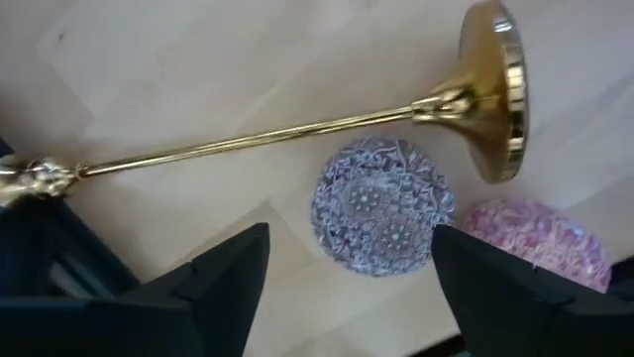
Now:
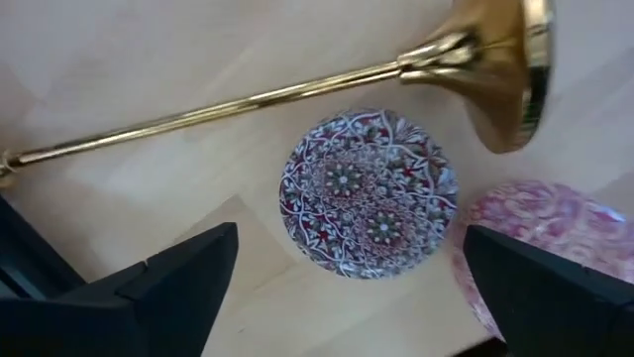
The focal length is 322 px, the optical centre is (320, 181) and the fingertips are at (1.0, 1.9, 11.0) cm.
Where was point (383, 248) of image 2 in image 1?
[394, 253]
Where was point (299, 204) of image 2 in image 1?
[327, 217]
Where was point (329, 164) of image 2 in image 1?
[353, 186]
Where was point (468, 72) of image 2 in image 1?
[466, 118]
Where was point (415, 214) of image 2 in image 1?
[421, 227]
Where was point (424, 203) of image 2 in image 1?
[428, 219]
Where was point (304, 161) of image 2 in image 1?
[333, 183]
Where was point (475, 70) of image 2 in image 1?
[472, 117]
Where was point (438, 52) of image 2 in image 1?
[442, 102]
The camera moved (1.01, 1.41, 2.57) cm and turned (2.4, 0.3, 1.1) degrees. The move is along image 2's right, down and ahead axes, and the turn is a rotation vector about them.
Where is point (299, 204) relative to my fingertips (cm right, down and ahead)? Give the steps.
Match in image 1: (327, 217)
Lens distortion: small
Without the rotation = (327, 217) rotated by (-2.4, -0.3, -1.1) degrees = (326, 231)
Disparity in x = 326 - 299 = 27 px
Pixels from centre = 326 - 320 = 6 px
Depth = (focal length × move right - pixels from centre × move ahead) / disparity = (322 × 1.01 - 6 × 2.57) / 27 = (325.22 - 15.42) / 27 = 309.8 / 27 = 11.5 cm
Right of the camera = (x - centre x) × depth / focal length = (299 - 320) × 11.5 / 322 = -0.8 cm
Down from the camera = (y - centre y) × depth / focal length = (204 - 181) × 11.5 / 322 = 0.8 cm
Offset = (right, down, depth) - fingertips = (-0.8, 0.8, 11.5) - (1.0, 1.9, 11.0) = (-1.8, -1.1, 0.5) cm
Would closing now pinch that exact spot? maybe
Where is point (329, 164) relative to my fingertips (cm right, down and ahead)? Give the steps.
Match in image 1: (353, 186)
Lens distortion: small
Without the rotation = (353, 186) rotated by (-2.4, -0.3, -1.1) degrees = (352, 199)
Disparity in y = 199 - 164 = 35 px
Pixels from centre = 199 - 181 = 18 px
Depth = (focal length × move down - pixels from centre × move ahead) / disparity = (322 × 1.41 - 18 × 2.57) / 35 = (454.02 - 46.26) / 35 = 407.76 / 35 = 11.7 cm
Right of the camera = (x - centre x) × depth / focal length = (329 - 320) × 11.7 / 322 = 0.3 cm
Down from the camera = (y - centre y) × depth / focal length = (164 - 181) × 11.7 / 322 = -0.6 cm
Offset = (right, down, depth) - fingertips = (0.3, -0.6, 11.7) - (1.0, 1.9, 11.0) = (-0.7, -2.5, 0.7) cm
Would closing now pinch that exact spot? no
